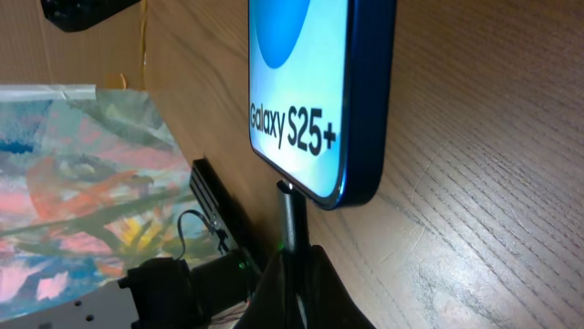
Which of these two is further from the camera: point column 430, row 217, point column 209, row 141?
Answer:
point column 209, row 141
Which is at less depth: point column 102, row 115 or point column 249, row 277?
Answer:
point column 249, row 277
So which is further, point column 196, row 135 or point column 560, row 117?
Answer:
point column 196, row 135
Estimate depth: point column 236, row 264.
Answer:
37.3 cm
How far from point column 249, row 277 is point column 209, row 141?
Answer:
21.7 cm
